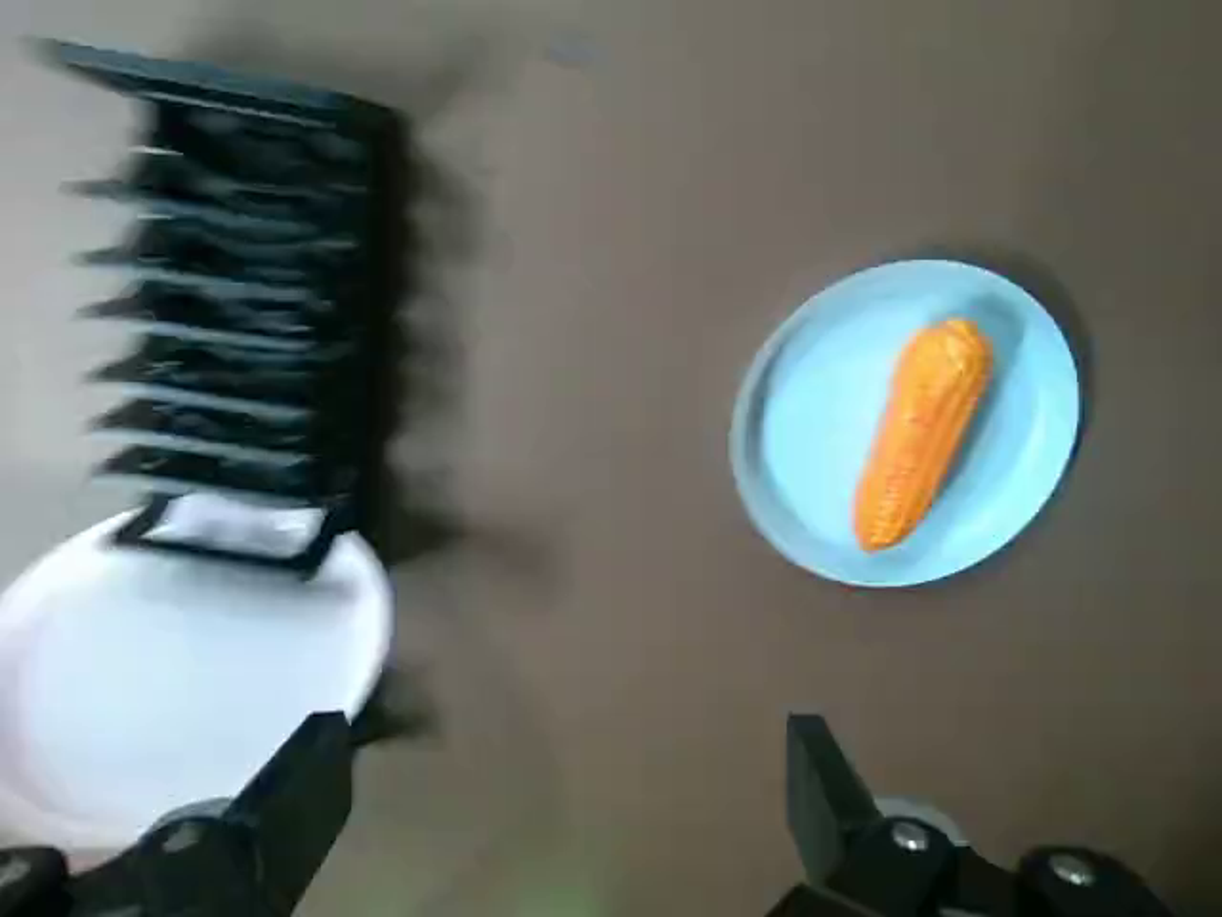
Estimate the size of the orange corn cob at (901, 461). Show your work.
Actual size ~ 13.1 cm
Edge pixels: (863, 547), (966, 321)
Size in the image = sqrt((966 - 863)**2 + (547 - 321)**2) = 248 px
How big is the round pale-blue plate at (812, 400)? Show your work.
Actual size ~ 18.9 cm
Edge pixels: (779, 550), (1032, 296)
Size in the image = sqrt((1032 - 779)**2 + (550 - 296)**2) = 359 px
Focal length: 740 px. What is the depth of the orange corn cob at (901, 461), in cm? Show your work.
Depth = focal length * actual size / size in the image = 740 * 13.1 / 248 = 39.1 cm
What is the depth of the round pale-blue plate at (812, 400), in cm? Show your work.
Depth = focal length * actual size / size in the image = 740 * 18.9 / 359 = 39.0 cm
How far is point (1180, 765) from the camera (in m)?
0.500
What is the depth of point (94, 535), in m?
0.386
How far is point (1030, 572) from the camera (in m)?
0.450
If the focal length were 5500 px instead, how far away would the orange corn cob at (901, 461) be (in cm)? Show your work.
Depth = focal length * actual size / size in the image = 5500 * 13.1 / 248 = 290.5 cm
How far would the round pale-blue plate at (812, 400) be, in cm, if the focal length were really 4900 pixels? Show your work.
Depth = focal length * actual size / size in the image = 4900 * 18.9 / 359 = 258.0 cm
